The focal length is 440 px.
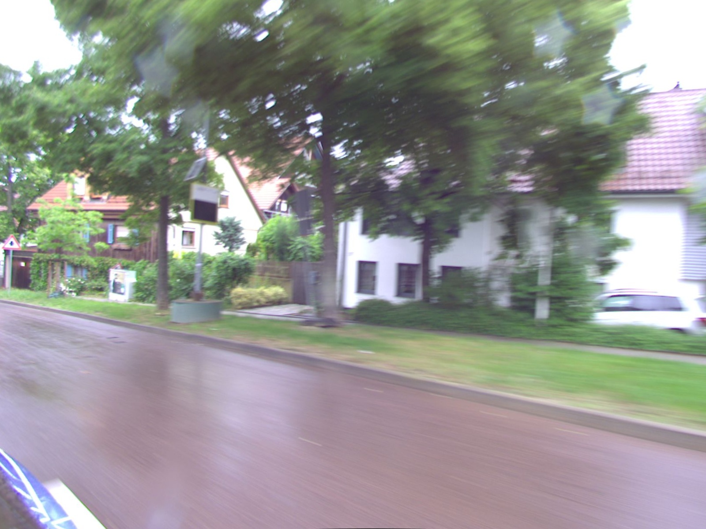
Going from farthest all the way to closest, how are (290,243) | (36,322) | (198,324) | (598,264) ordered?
(290,243)
(36,322)
(598,264)
(198,324)

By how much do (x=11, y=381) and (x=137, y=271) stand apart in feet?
25.2

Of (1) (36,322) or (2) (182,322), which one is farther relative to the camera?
(1) (36,322)

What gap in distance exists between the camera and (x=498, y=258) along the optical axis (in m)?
14.2

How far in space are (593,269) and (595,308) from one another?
3.05 ft

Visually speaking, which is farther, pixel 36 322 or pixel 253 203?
pixel 253 203

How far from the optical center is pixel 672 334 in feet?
29.7

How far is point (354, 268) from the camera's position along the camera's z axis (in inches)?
772

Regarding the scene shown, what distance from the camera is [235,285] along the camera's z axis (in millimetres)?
19533

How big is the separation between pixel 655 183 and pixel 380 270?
10.5 m

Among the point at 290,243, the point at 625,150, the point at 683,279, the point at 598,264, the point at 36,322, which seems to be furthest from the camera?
the point at 290,243

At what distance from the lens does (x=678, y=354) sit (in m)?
8.44

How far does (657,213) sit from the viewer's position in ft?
46.8

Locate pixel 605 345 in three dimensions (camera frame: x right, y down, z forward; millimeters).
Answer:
(5558, 1731, 9441)

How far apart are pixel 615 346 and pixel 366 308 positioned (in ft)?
23.1

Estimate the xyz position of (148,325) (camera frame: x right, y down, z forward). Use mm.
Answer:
(-4897, 1436, 10834)

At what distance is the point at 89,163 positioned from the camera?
13.4 m

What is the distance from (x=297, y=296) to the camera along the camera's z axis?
21143 mm

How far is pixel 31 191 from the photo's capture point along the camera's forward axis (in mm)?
34933

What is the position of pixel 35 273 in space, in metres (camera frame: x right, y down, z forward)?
(-21.71, 0.57, 31.24)

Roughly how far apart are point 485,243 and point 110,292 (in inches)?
769

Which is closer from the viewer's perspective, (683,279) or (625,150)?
(625,150)

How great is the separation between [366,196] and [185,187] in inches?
227
